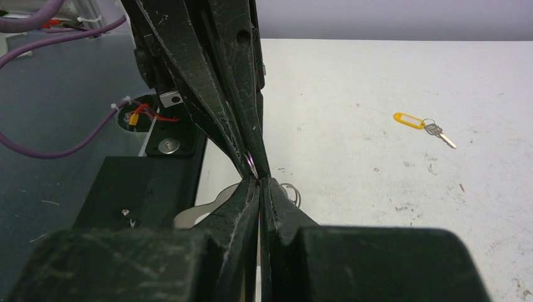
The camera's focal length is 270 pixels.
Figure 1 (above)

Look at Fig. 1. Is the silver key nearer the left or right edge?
Right.

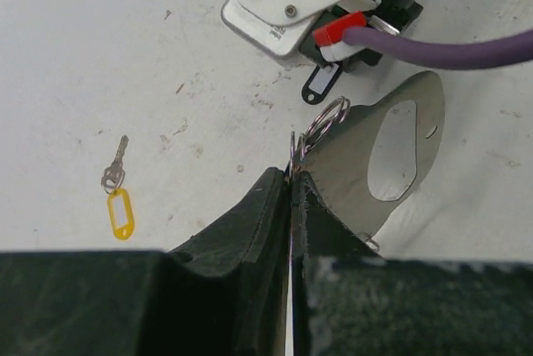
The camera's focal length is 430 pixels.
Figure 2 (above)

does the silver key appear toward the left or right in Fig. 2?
Left.

